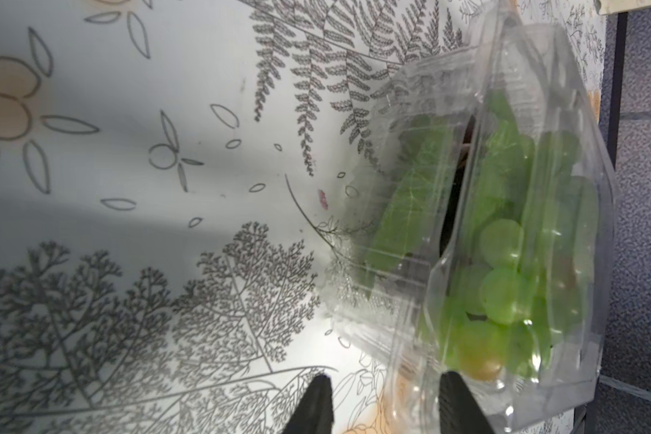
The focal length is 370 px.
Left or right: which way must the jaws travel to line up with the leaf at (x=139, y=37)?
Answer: Left.
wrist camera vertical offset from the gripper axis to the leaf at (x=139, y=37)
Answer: Up by 75 mm.
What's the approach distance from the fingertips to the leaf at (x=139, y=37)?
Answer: 38 mm.
